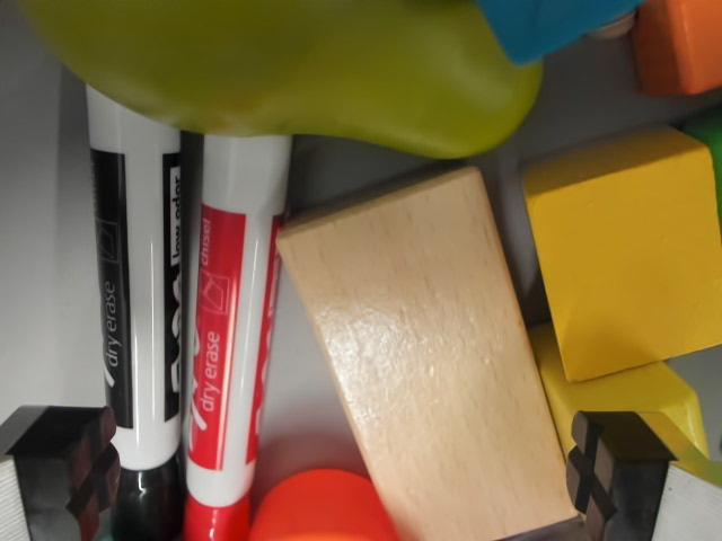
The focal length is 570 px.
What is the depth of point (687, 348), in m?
0.11
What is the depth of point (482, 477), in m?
0.14
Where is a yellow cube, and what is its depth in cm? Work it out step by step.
Location: (650, 388)
Endpoints: (544, 389), (692, 390)
Size in the image = sqrt((692 - 544)^2 + (390 - 389)^2) = 148 px
Real size: about 2.9 cm
Distance from the camera = focal length * real size / size in the image = 570 * 2.9 / 148 = 11.2 cm
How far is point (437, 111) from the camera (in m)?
0.10
